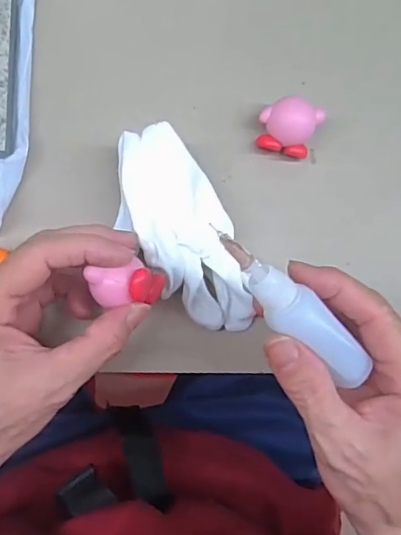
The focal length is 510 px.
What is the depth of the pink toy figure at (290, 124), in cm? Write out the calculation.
Opposite edges: (259, 115), (314, 130)
True span: about 3.5 cm
Span in pixels = sqrt((314 - 259)^2 + (130 - 115)^2) = 57 px
Distance = focal length * true span / span in pixels = 510 * 3.5 / 57 = 31.3 cm
